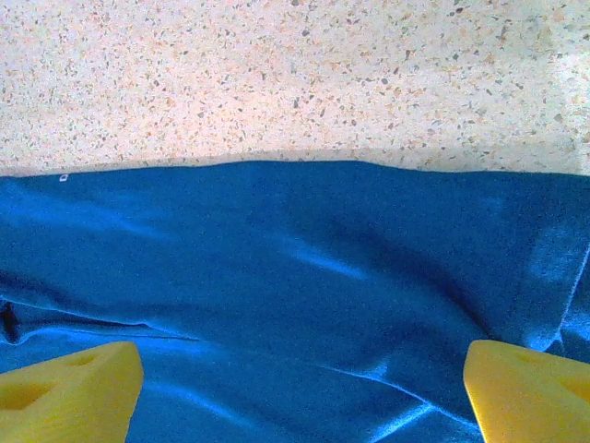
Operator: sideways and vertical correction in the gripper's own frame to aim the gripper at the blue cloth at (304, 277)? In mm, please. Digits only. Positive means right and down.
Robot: [3, 42]
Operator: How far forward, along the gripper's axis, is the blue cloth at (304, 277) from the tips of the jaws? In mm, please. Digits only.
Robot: 99
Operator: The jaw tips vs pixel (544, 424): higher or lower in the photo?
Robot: higher
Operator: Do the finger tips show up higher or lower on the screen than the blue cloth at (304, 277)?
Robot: lower
